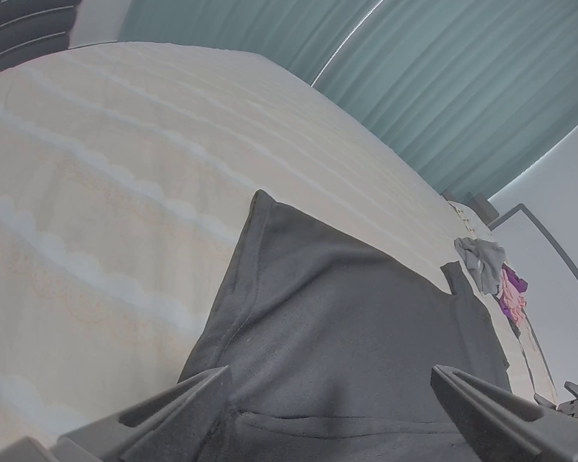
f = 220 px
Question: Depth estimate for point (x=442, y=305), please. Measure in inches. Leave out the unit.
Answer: 10.8

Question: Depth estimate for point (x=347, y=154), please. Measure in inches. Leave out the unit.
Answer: 20.4

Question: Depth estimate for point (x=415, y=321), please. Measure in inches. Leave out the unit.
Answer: 8.4

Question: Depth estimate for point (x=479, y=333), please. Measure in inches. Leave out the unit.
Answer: 11.5

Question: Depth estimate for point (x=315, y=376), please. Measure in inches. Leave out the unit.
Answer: 4.9

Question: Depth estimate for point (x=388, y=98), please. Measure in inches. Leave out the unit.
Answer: 50.9

